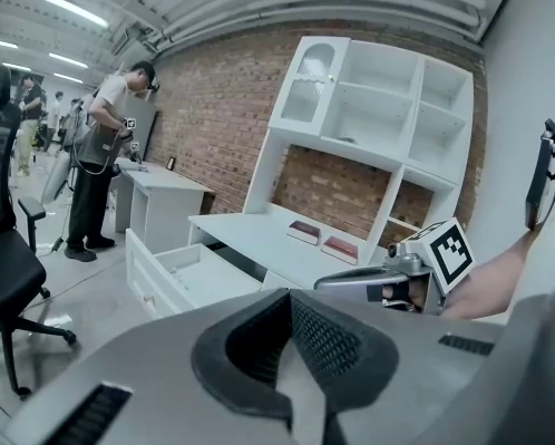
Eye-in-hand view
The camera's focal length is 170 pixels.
the spot at pixel (x=152, y=135) vs the drawer near (x=184, y=270) nearer - The drawer near (x=184, y=270)
the spot at pixel (x=379, y=77) camera range - 0.733 meters
the spot at pixel (x=154, y=93) range from camera - 1.932 meters
depth to the spot at pixel (x=251, y=170) - 1.275 meters
more remote of the spot at pixel (x=435, y=268) and the spot at pixel (x=214, y=115) - The spot at pixel (x=214, y=115)
point-to-point distance the drawer near (x=184, y=270)–the spot at pixel (x=435, y=268) - 0.754 meters
the spot at pixel (x=165, y=276) distance from viewpoint - 0.345 meters
Euclidean the spot at pixel (x=154, y=93)–the spot at pixel (x=379, y=77) - 3.134 meters
